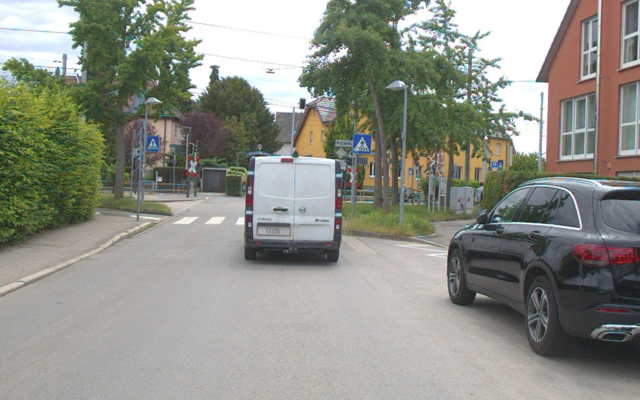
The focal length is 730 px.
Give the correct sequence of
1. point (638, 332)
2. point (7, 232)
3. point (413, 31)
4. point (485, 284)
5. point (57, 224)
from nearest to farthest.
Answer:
1. point (638, 332)
2. point (485, 284)
3. point (7, 232)
4. point (57, 224)
5. point (413, 31)

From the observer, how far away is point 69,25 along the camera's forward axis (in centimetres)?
2894

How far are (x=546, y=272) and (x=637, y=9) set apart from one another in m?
18.8

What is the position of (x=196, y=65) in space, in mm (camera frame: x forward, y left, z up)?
(32563, 5569, 5787)

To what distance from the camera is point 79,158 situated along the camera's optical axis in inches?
734

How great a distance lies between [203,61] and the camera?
108 feet

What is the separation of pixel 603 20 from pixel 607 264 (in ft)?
68.8

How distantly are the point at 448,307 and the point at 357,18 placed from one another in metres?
14.3

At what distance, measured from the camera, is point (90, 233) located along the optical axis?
17655 millimetres

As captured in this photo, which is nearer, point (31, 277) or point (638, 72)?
point (31, 277)

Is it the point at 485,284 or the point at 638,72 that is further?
the point at 638,72

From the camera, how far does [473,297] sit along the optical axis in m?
9.45

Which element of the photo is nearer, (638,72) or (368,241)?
(368,241)

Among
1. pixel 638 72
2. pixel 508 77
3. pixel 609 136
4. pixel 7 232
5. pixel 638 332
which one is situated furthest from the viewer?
pixel 508 77

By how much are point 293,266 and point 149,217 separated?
1359 centimetres

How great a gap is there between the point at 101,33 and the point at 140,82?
2569 mm

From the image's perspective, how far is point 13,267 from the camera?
1214 cm

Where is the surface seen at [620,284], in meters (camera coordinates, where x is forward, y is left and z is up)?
(6.05, -2.50, -0.67)

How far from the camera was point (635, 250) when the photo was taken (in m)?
6.16

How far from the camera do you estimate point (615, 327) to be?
5.97 m

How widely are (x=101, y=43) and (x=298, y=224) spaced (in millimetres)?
19985

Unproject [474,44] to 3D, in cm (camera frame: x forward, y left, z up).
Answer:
(4007, -861, 826)

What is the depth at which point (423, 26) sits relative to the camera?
120 feet
